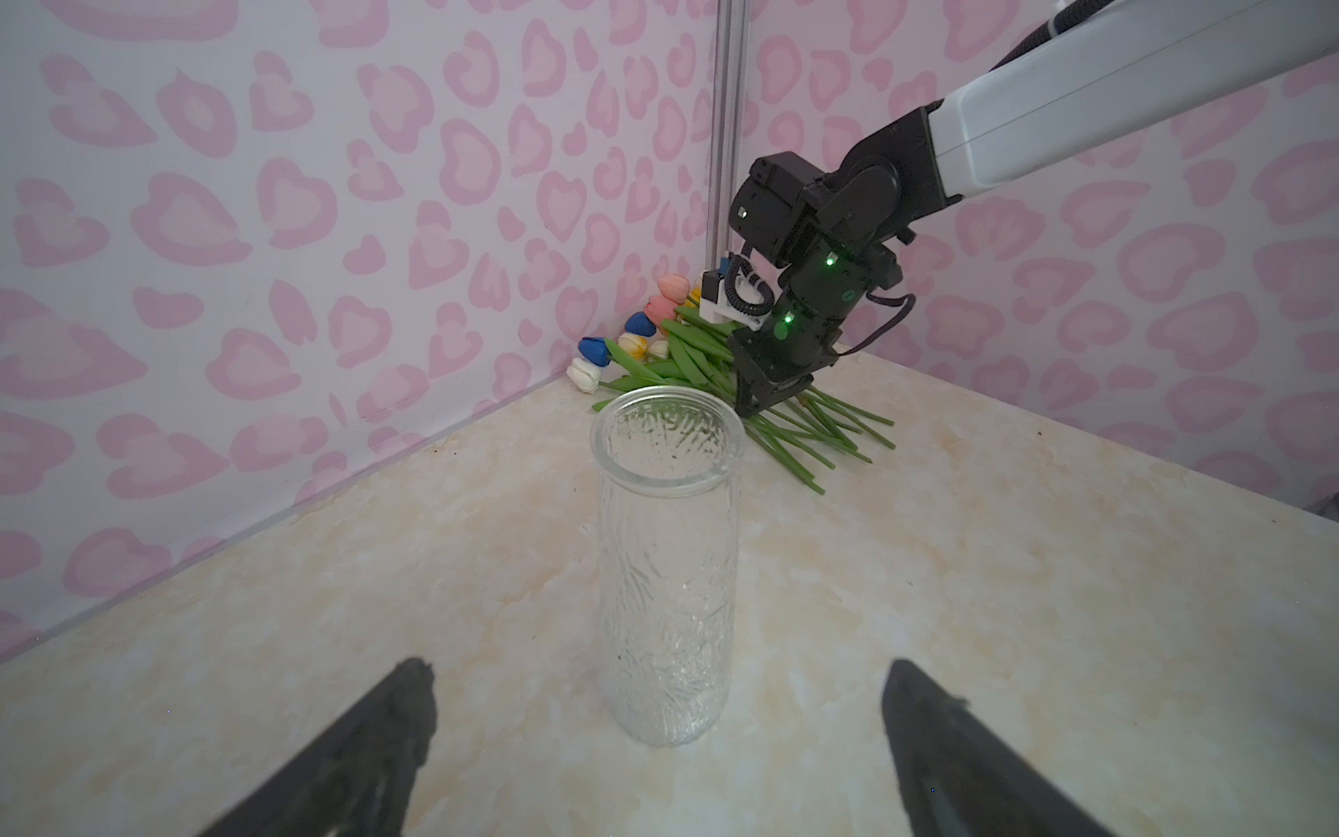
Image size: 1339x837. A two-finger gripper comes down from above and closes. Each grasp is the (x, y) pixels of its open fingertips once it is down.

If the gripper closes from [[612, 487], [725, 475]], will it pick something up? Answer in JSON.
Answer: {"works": false, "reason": "too_narrow"}

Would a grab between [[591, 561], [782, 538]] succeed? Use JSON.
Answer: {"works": false, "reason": "slips"}

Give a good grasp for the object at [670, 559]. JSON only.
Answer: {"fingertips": [[573, 488], [765, 488]]}

